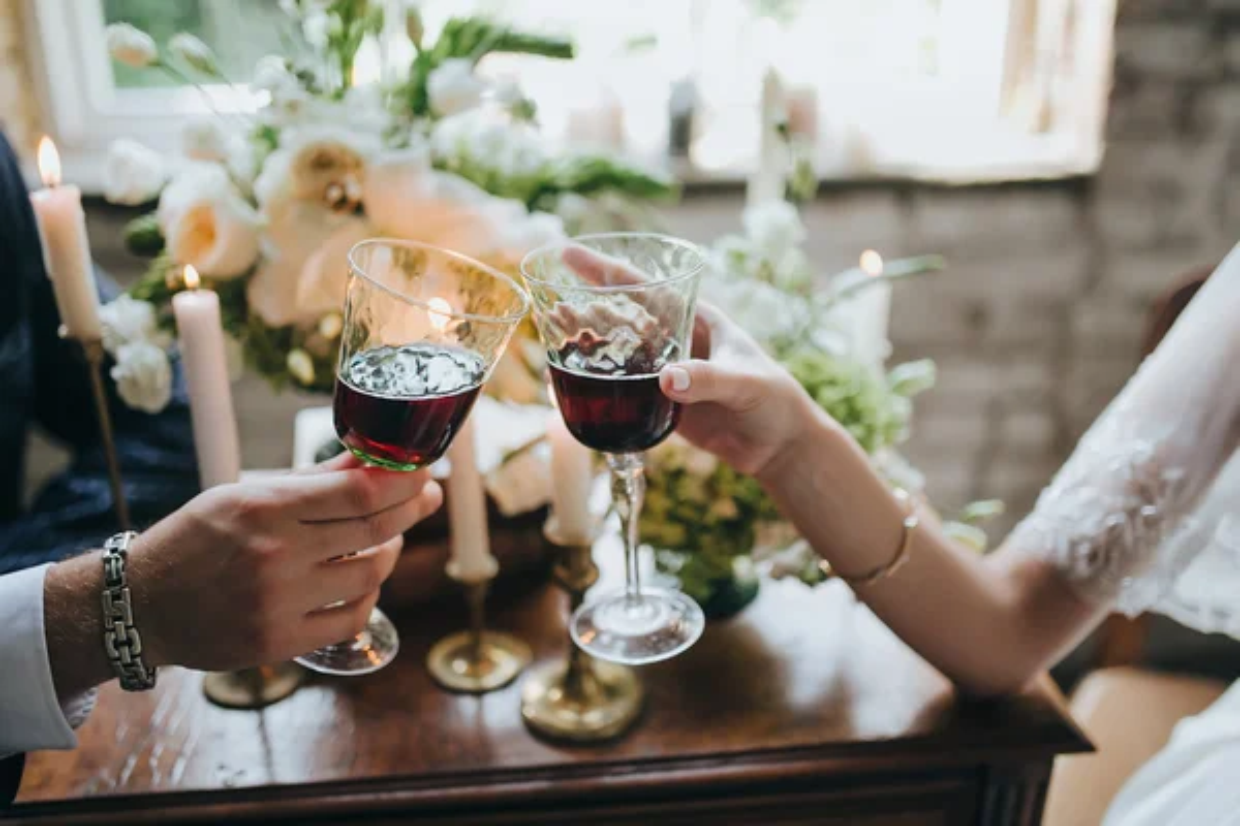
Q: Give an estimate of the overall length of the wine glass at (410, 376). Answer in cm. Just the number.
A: 19.1
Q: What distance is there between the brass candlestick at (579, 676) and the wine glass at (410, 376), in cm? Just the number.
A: 22.6
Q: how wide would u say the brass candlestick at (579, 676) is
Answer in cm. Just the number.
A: 5.3
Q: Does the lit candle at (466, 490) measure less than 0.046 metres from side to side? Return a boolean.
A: True
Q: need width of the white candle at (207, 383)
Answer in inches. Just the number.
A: 0.8
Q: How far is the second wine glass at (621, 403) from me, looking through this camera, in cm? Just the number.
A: 75.9
